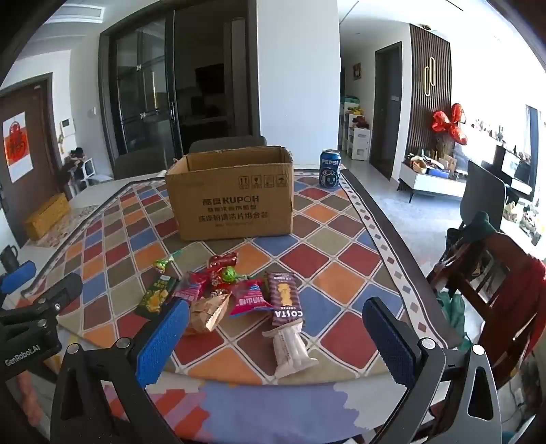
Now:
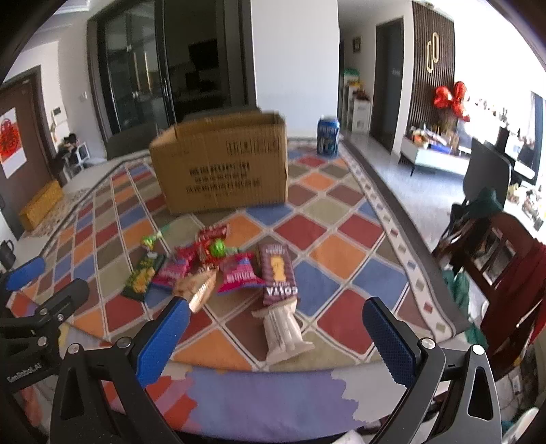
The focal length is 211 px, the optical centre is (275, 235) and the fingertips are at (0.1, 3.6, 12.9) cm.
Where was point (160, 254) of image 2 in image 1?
[173, 277]
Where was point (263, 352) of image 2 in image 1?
[272, 368]
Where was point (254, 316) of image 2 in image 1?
[264, 335]
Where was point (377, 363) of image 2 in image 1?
[375, 377]
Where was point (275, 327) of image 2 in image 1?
[284, 345]
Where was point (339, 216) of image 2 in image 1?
[340, 246]
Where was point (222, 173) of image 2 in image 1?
[233, 204]
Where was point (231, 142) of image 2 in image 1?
[242, 176]
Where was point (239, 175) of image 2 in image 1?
[249, 207]
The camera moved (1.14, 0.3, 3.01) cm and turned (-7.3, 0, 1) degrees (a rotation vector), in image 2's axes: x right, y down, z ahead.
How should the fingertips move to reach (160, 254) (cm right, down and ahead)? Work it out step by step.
In image 1: (173, 277)
Lens distortion: too large to triangulate
Depth by eye: about 29.6 cm
Right of the camera: about -18.2 cm
Down from the camera: about 3.0 cm
From the fingertips = (right, down, depth) - fingertips = (-18.2, 3.0, 29.6) - (0.1, 3.6, 12.9) = (-18.3, -0.6, 16.7) cm
Would the fingertips close on that exact spot? no
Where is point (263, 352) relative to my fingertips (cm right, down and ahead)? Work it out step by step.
In image 1: (272, 368)
Lens distortion: too large to triangulate
Depth by eye: about 19.5 cm
Right of the camera: about -1.3 cm
Down from the camera: about 12.2 cm
From the fingertips = (right, down, depth) - fingertips = (-1.3, 12.2, 19.5) - (0.1, 3.6, 12.9) = (-1.4, 8.6, 6.6) cm
Would the fingertips close on that exact spot? no
